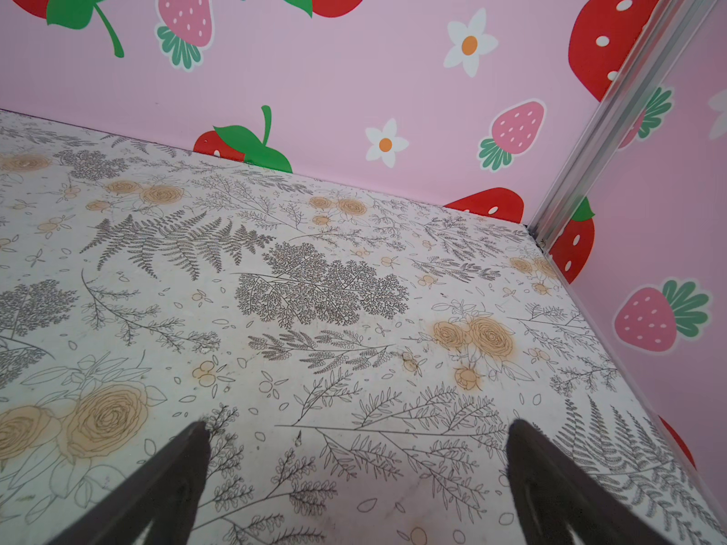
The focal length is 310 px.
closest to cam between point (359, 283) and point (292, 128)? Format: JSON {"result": "point (359, 283)"}
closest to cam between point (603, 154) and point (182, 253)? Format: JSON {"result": "point (182, 253)"}
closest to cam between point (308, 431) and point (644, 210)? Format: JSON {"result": "point (308, 431)"}
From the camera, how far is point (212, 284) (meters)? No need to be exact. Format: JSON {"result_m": 0.25}
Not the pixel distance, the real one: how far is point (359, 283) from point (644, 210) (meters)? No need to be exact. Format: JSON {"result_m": 0.34}
